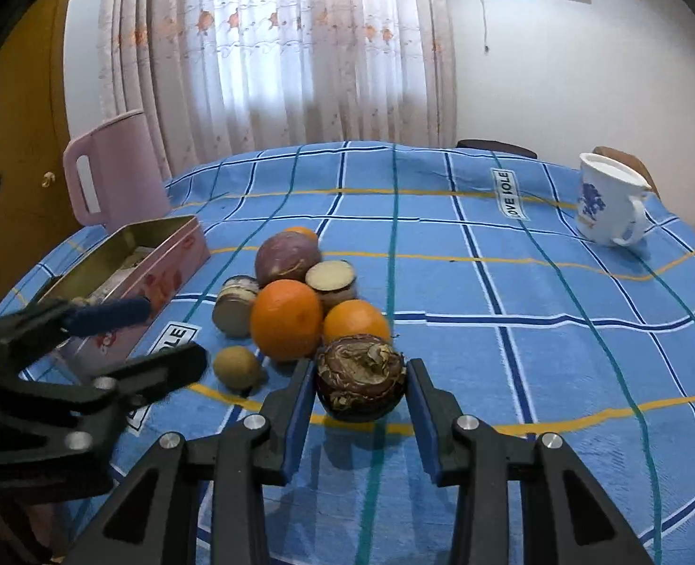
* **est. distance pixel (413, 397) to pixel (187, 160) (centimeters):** 118.2
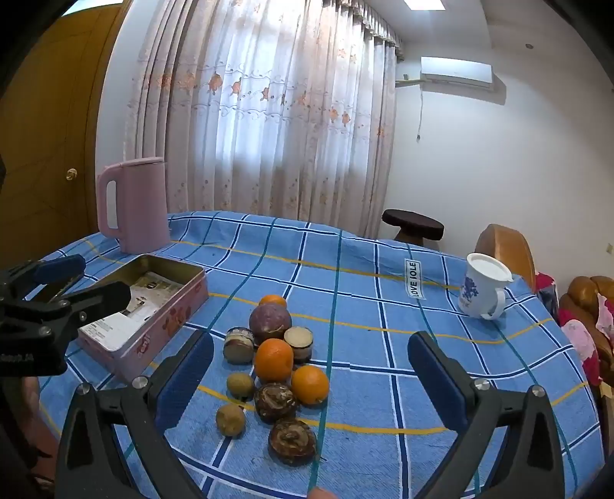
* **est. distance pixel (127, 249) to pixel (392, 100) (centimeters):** 262.8
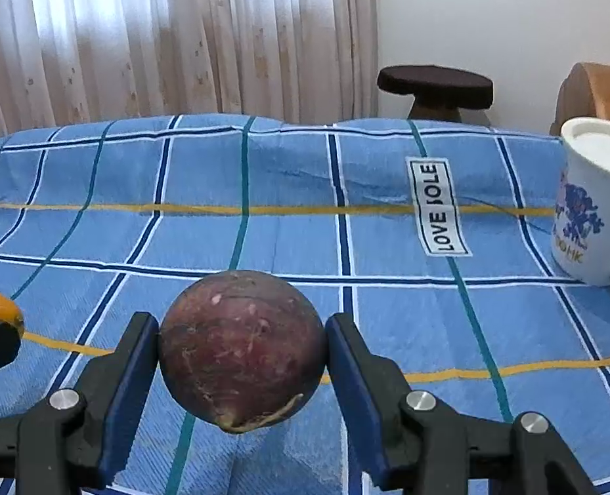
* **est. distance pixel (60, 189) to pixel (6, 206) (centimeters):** 7.2
